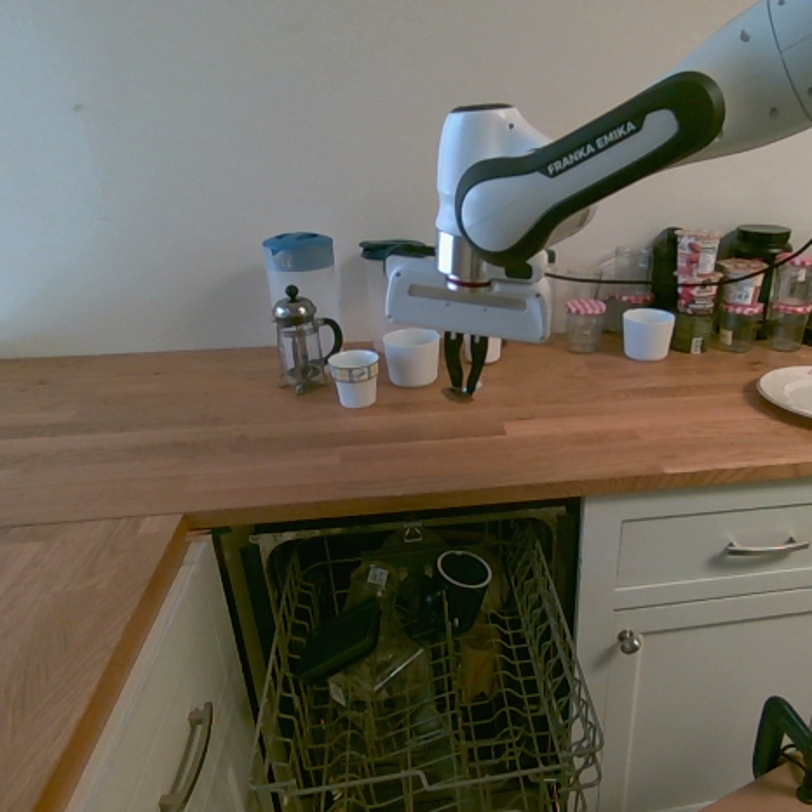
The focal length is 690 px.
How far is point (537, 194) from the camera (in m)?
0.602
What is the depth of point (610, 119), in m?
0.564
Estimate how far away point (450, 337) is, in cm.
84.0
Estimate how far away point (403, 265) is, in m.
0.800
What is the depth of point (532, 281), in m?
0.766
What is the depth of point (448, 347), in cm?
84.7
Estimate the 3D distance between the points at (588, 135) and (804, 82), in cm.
16.6
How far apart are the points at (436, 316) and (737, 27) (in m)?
0.425
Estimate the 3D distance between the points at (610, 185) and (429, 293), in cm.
29.4
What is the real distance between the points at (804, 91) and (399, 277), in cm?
45.3
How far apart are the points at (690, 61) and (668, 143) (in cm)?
6.5
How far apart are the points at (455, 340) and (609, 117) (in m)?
0.346
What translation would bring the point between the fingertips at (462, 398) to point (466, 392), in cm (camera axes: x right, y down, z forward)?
0.5, -0.6, -1.8
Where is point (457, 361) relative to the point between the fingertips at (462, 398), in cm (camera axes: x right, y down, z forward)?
-0.4, -4.4, -3.8
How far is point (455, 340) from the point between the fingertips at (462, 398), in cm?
8.6
